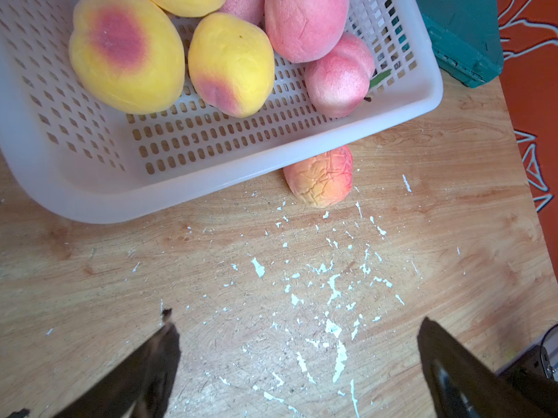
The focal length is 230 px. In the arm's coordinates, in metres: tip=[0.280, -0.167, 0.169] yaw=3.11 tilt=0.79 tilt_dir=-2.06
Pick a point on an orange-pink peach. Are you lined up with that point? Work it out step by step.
Orange-pink peach: pixel (318, 177)
Where the gripper would land if lowered straight down: (226, 291)
Gap right in the image: about 0.070 m
Gap up in the image: about 0.100 m
Image right, in the arm's axes = (cos(yaw), sin(yaw)) = (cos(3.11), sin(3.11)) = (-1.000, 0.032)
Image up, in the arm's axes = (-sin(yaw), cos(yaw)) = (-0.032, -1.000)
Move = gap right * image right + gap up * image up = 0.070 * (-1.000, 0.032) + 0.100 * (-0.032, -1.000) = (-0.073, -0.098) m
New position = tip + move = (0.280, -0.167) + (-0.073, -0.098) = (0.207, -0.265) m
Distance to move = sqrt((-0.073)^2 + (-0.098)^2) = 0.122 m
Lined up (within 0.02 m)? 0.122 >= 0.02, so no
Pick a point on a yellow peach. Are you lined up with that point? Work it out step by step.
Yellow peach: pixel (125, 45)
Where the gripper would land if lowered straight down: (226, 291)
Gap right in the image: about -0.091 m
Gap up in the image: about 0.161 m
Image right, in the arm's axes = (cos(yaw), sin(yaw)) = (cos(3.11), sin(3.11)) = (-1.000, 0.032)
Image up, in the arm's axes = (-sin(yaw), cos(yaw)) = (-0.032, -1.000)
Move = gap right * image right + gap up * image up = -0.091 * (-1.000, 0.032) + 0.161 * (-0.032, -1.000) = (0.086, -0.164) m
New position = tip + move = (0.280, -0.167) + (0.086, -0.164) = (0.366, -0.331) m
Distance to move = sqrt(0.086^2 + (-0.164)^2) = 0.185 m
Lined up (within 0.02 m)? 0.185 >= 0.02, so no
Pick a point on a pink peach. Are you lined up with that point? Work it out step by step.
Pink peach: pixel (304, 23)
Where the gripper would land if lowered straight down: (226, 291)
Gap right in the image: about 0.033 m
Gap up in the image: about 0.210 m
Image right, in the arm's axes = (cos(yaw), sin(yaw)) = (cos(3.11), sin(3.11)) = (-1.000, 0.032)
Image up, in the arm's axes = (-sin(yaw), cos(yaw)) = (-0.032, -1.000)
Move = gap right * image right + gap up * image up = 0.033 * (-1.000, 0.032) + 0.210 * (-0.032, -1.000) = (-0.040, -0.209) m
New position = tip + move = (0.280, -0.167) + (-0.040, -0.209) = (0.240, -0.376) m
Distance to move = sqrt((-0.040)^2 + (-0.209)^2) = 0.213 m
Lined up (within 0.02 m)? 0.213 >= 0.02, so no
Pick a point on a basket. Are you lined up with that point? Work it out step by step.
Basket: pixel (106, 166)
Where the gripper would land if lowered straight down: (226, 291)
Gap right in the image: about -0.098 m
Gap up in the image: about 0.089 m
Image right, in the arm's axes = (cos(yaw), sin(yaw)) = (cos(3.11), sin(3.11)) = (-1.000, 0.032)
Image up, in the arm's axes = (-sin(yaw), cos(yaw)) = (-0.032, -1.000)
Move = gap right * image right + gap up * image up = -0.098 * (-1.000, 0.032) + 0.089 * (-0.032, -1.000) = (0.095, -0.092) m
New position = tip + move = (0.280, -0.167) + (0.095, -0.092) = (0.375, -0.259) m
Distance to move = sqrt(0.095^2 + (-0.092)^2) = 0.132 m
Lined up (within 0.02 m)? 0.132 >= 0.02, so no
